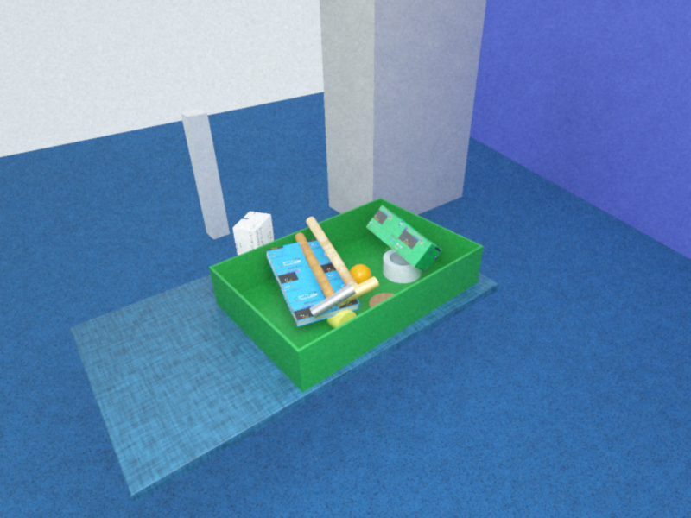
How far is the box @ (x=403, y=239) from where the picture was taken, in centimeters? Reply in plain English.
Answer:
That's 125 cm.
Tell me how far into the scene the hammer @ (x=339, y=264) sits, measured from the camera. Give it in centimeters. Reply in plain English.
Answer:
Around 114 cm.
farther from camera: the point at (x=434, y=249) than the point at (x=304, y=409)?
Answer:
no
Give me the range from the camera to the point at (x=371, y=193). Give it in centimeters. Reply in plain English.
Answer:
The camera is 291 cm from the point at (x=371, y=193).
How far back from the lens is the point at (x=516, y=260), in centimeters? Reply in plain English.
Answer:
Close to 276 cm.
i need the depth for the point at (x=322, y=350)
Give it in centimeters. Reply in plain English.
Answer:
That's 97 cm.
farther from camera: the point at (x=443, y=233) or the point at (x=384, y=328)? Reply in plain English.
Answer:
My answer is the point at (x=443, y=233).
